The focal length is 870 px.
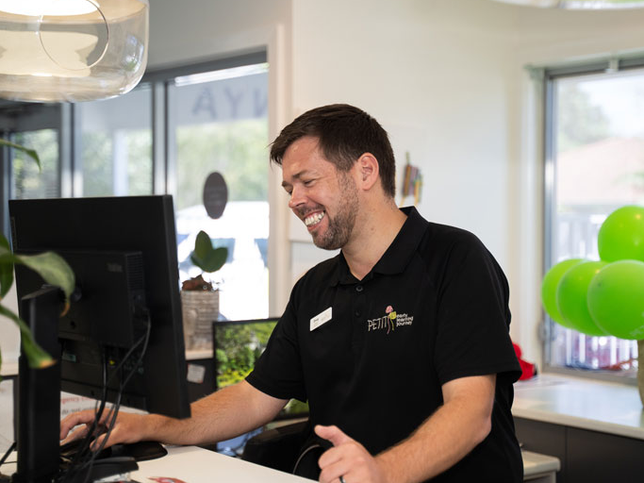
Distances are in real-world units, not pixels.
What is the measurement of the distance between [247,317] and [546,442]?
145 cm

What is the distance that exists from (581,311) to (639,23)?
1.54 m

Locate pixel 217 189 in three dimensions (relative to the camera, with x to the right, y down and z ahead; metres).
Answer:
(-0.49, -0.25, 4.10)

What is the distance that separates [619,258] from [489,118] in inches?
54.4

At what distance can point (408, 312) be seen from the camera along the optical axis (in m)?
1.86

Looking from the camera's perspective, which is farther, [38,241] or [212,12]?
[212,12]

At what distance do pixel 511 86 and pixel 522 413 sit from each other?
6.25 ft

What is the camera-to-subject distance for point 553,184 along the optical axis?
4.44 metres

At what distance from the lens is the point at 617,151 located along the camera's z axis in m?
4.19

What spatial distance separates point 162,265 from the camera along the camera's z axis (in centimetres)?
137

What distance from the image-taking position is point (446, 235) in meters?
1.93

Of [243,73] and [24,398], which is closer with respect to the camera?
[24,398]

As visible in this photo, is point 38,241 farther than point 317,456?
No

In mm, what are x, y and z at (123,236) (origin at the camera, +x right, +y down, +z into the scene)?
(-322, -8, 1421)

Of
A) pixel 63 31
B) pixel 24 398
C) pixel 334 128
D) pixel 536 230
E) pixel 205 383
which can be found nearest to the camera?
pixel 24 398

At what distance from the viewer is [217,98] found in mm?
4169

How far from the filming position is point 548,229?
446 cm

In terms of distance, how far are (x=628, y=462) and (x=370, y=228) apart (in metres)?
1.44

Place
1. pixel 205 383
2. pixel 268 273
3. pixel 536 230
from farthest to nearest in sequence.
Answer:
pixel 536 230, pixel 268 273, pixel 205 383

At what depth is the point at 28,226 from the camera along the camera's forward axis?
1.59 m

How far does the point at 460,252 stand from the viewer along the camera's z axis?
1854mm

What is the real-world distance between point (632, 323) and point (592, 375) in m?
1.37

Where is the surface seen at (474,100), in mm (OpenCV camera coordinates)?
(757, -699, 4302)
